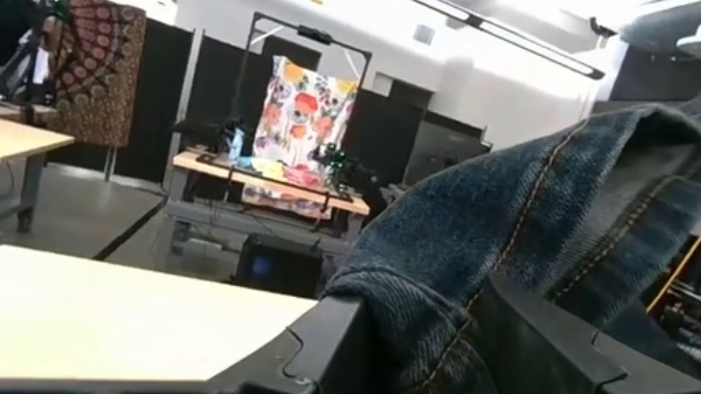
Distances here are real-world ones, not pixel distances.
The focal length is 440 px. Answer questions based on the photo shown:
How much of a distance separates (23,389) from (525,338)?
0.07 m

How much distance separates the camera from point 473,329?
0.09 m

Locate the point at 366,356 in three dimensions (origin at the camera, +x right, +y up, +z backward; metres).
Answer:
(0.003, -0.028, -0.077)

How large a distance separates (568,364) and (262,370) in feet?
0.15

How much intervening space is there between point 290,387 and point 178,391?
0.02 metres

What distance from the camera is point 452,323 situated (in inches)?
3.56

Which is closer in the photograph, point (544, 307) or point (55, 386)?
point (55, 386)

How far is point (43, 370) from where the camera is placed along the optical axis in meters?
0.70

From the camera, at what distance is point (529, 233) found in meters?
0.10

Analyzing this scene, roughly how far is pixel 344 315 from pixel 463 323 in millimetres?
28

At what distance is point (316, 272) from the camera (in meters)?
3.24

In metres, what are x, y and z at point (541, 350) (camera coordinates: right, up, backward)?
(0.033, -0.027, -0.072)

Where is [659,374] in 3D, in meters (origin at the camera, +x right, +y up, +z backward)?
(0.042, -0.024, -0.056)

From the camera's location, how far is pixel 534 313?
7.9 centimetres

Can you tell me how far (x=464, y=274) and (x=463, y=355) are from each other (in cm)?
1.8

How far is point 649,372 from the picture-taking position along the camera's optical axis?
5.6cm

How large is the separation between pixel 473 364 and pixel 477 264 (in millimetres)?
22

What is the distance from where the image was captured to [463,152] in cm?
420.3

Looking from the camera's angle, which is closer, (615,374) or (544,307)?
(615,374)

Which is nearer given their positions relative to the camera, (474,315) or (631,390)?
(631,390)

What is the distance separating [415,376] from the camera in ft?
0.29
